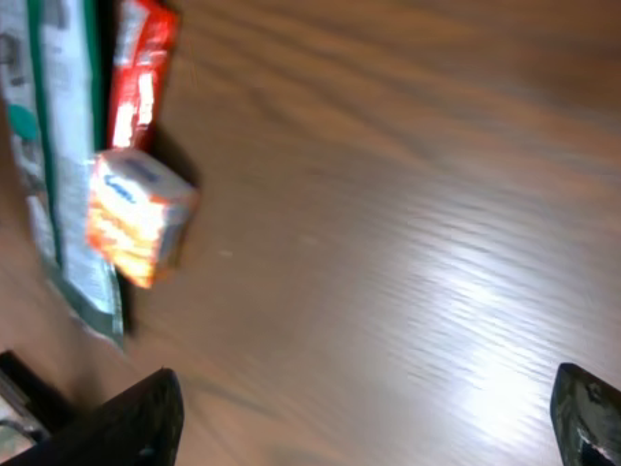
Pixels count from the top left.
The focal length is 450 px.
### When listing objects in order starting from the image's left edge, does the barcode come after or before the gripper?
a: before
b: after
a

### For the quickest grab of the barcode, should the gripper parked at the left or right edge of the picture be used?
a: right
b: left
b

